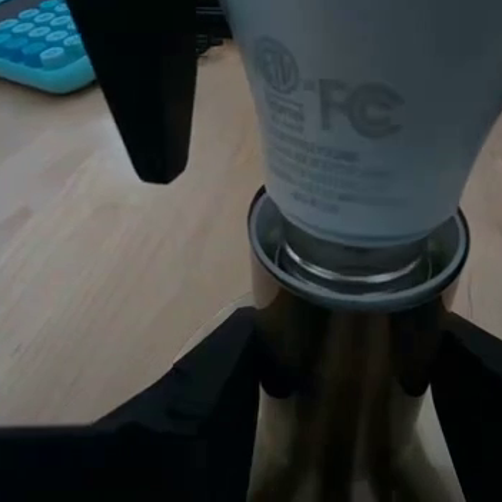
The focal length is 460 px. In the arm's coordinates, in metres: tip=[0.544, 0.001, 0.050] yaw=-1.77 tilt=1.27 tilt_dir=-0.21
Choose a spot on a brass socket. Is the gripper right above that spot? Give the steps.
Brass socket: pixel (352, 351)
Where the gripper would land: (334, 443)
Gap right in the image ≈ -0.001 m
Gap up in the image ≈ -0.024 m (as if seen from straight overhead; perspective puts the point's pixel above the landing spot)
Image right, in the arm's axes = (cos(yaw), sin(yaw)) = (cos(-1.77), sin(-1.77)) = (-0.198, -0.980)
Image up, in the arm's axes = (-sin(yaw), cos(yaw)) = (0.980, -0.198)
Move = gap right × image right + gap up × image up = -0.001 × (-0.198, -0.980) + (-0.024) × (0.980, -0.198) = (-0.023, 0.006) m
New position = tip + move = (0.544, 0.001) + (-0.023, 0.006) = (0.521, 0.007) m
Length of the move = √((-0.023)² + 0.006²) = 0.024 m
Lined up (within 0.02 m)? 0.024 ≥ 0.02, so no
